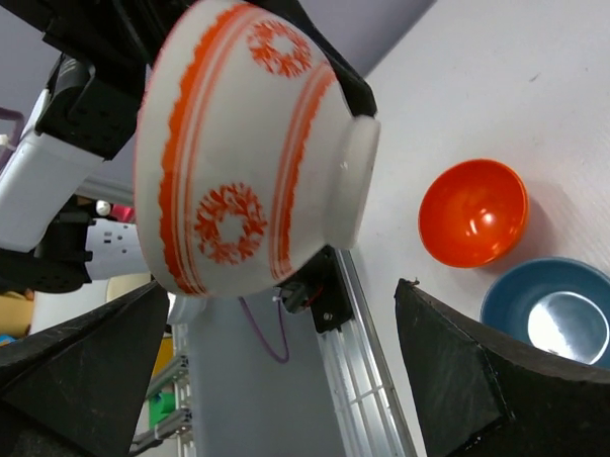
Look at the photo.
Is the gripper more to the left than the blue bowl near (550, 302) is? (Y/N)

Y

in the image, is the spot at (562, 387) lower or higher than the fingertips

lower

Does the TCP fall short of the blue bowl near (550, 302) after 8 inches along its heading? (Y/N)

N

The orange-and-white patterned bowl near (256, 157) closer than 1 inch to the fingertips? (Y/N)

N

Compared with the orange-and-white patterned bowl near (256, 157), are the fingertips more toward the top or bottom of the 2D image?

bottom

